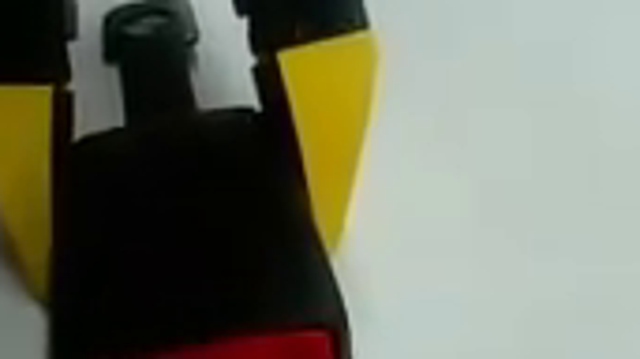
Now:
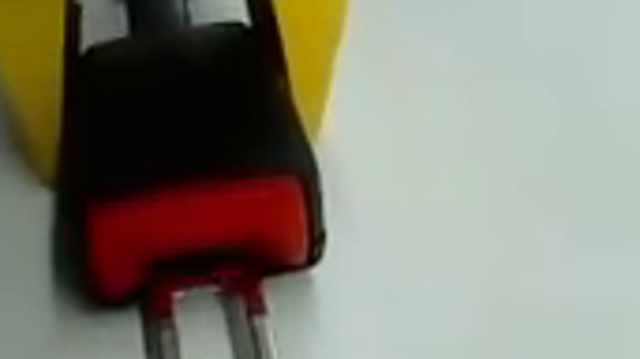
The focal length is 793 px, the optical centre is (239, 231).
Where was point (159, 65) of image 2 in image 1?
[159, 157]
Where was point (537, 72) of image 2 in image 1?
[579, 150]
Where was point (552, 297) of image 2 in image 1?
out of view
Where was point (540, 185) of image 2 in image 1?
[591, 288]
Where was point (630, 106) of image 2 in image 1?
out of view
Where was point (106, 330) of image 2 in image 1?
out of view
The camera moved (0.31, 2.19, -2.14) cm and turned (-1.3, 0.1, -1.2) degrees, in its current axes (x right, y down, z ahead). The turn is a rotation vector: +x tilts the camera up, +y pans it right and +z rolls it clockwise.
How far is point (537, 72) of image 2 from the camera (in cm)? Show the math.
In image 1: (579, 150)
Lens distortion: too large to triangulate
Estimated depth: about 21.4 cm
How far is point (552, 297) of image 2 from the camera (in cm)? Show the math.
In image 1: out of view, so can't triangulate
Estimated depth: about 16.1 cm
